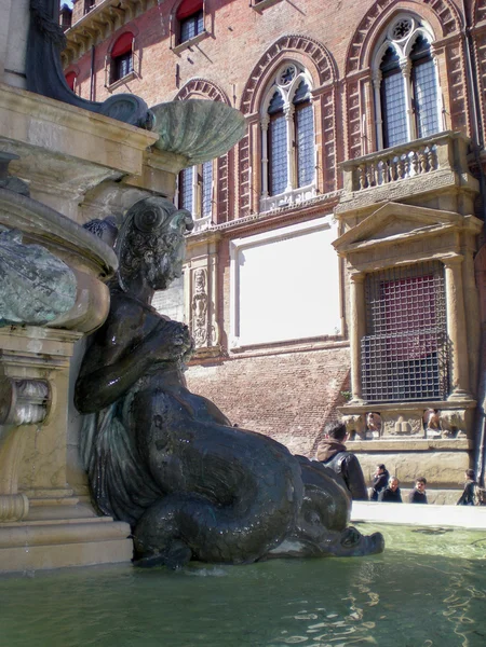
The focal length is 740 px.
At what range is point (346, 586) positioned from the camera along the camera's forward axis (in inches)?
93.3

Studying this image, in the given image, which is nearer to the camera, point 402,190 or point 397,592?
point 397,592

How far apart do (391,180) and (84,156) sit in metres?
13.7

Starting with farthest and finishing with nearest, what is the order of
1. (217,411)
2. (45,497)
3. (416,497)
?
(416,497) > (217,411) > (45,497)

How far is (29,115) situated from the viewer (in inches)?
119

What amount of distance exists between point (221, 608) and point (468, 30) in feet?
54.8

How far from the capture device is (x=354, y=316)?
16.2m

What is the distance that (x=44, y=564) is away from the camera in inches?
99.3

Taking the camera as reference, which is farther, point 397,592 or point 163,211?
point 163,211

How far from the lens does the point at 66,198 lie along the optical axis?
3.30 meters

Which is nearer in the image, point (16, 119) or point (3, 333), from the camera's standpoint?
point (3, 333)

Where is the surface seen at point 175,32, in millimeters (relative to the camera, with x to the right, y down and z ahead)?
(-2107, -9086, 23078)

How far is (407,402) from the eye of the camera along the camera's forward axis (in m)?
14.9

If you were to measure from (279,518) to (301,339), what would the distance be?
15.2 m

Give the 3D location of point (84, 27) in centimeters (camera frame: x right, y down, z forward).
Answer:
(-548, -1026, 2559)

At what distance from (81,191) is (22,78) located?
0.71 m

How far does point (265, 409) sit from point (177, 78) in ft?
36.8

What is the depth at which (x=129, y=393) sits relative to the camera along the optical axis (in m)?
3.08

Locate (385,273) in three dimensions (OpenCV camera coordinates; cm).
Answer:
(308, -109, 1603)

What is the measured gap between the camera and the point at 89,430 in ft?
10.1

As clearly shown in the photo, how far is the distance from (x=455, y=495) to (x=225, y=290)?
8.69 m

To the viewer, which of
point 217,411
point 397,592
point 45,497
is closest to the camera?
point 397,592

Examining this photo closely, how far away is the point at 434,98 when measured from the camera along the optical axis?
16688mm
